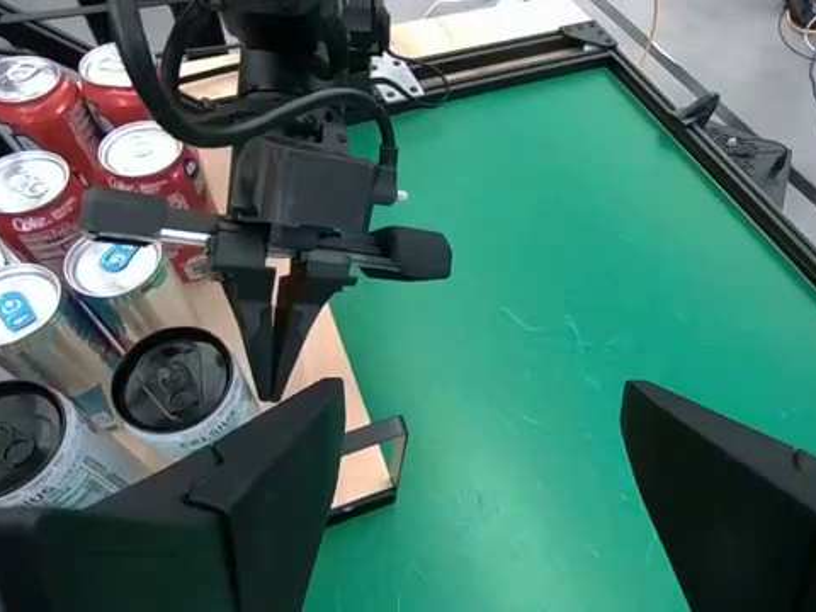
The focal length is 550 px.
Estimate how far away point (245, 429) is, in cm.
8.1
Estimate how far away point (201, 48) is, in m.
0.675
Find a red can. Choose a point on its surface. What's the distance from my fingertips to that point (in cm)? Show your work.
Where the fingertips would meet: pixel (488, 402), depth ~ 10.9 cm
Red can: pixel (29, 189), depth ~ 34.9 cm
Forward = object depth - fingertip depth = 34.9 - 10.9 = 24.0 cm
Right of the fingertips ~ -27.0 cm
Down from the fingertips ~ -9.5 cm
Distance = sqrt(forward**2 + right**2 + down**2) = sqrt(24.0**2 + (-27.0)**2 + (-9.5)**2) = 37.4 cm
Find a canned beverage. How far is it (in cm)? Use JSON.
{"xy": [14, 453], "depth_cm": 23.4}
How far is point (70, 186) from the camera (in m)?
0.355
